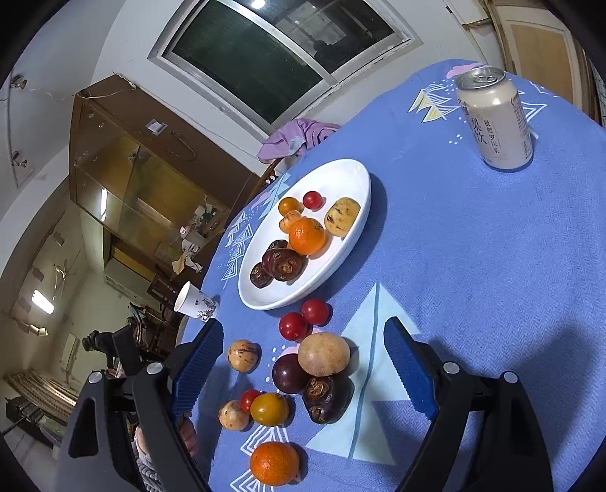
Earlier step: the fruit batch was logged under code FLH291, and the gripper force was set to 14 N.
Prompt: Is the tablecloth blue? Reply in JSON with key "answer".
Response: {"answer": "yes"}

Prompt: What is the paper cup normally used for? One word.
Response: Drinking

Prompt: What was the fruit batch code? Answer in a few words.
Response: FLH291

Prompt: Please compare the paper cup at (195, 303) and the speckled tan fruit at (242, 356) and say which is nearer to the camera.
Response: The speckled tan fruit.

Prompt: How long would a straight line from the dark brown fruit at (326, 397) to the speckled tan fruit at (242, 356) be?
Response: 15.0 centimetres.

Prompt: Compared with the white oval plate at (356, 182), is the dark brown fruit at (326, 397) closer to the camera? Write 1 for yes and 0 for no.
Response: 1

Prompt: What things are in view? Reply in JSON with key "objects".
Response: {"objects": ["plate", "fruit", "can", "paper cup", "tablecloth", "window", "cabinet", "purple cloth", "gripper"]}

